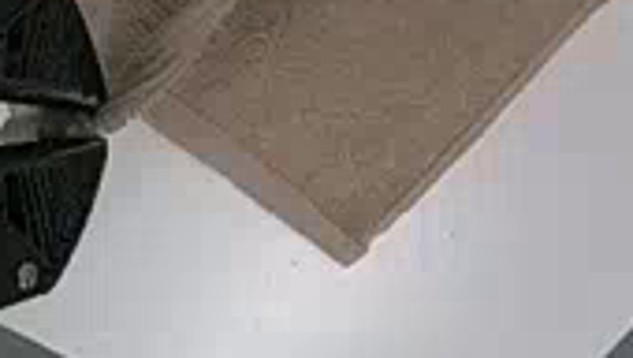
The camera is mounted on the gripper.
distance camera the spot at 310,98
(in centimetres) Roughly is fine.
35 centimetres
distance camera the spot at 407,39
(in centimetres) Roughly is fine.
35 centimetres
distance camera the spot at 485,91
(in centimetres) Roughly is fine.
38 centimetres
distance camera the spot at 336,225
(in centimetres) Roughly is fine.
39 centimetres
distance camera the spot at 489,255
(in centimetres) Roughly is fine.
43 centimetres
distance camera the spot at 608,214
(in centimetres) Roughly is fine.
45 centimetres
